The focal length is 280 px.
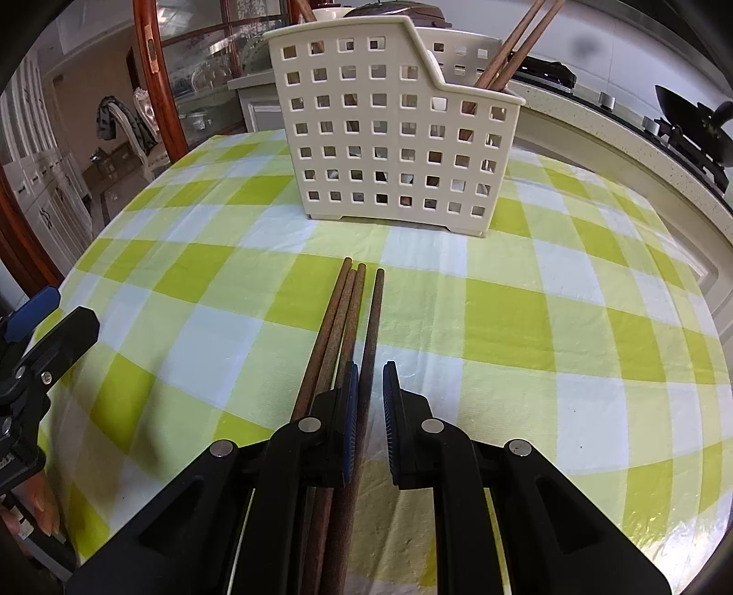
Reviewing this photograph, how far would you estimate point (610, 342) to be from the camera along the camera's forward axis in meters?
0.135

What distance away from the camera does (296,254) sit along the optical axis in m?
0.191

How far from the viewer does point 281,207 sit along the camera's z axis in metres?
0.231

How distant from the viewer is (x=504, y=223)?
0.208m

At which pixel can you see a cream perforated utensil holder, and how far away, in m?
(390, 133), 0.146 m

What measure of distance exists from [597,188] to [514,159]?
12.8cm

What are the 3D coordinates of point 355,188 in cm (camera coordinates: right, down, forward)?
(-0.9, -7.9, 18.4)

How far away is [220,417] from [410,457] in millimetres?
104

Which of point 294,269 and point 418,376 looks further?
point 294,269

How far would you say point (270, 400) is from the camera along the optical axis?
128 millimetres

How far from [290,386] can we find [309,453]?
6.8 centimetres

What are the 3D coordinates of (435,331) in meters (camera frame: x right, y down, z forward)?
(0.036, 0.015, 0.149)

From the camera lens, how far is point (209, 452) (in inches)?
2.39

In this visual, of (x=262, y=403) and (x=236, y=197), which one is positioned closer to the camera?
(x=262, y=403)

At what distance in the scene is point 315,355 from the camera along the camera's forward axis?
140 mm

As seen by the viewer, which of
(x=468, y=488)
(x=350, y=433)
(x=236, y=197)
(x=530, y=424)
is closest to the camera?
(x=468, y=488)

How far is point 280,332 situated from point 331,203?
0.337 ft

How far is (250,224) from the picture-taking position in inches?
8.63

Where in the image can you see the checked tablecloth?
(527, 321)
